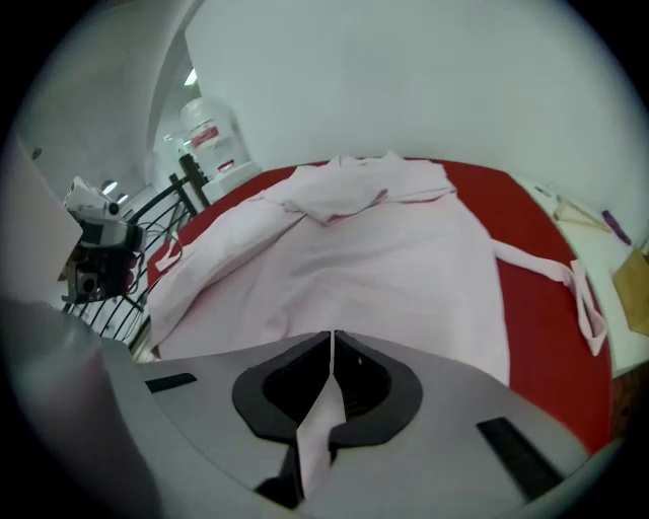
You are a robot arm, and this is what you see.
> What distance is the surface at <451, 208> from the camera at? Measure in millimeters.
~189 millimeters
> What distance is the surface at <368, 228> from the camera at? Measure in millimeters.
~204 millimeters
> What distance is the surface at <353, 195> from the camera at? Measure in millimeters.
~270 millimeters
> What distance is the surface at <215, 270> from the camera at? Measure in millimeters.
~219 millimeters
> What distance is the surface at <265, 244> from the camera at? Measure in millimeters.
~238 millimeters
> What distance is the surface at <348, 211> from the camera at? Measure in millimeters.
~239 millimeters
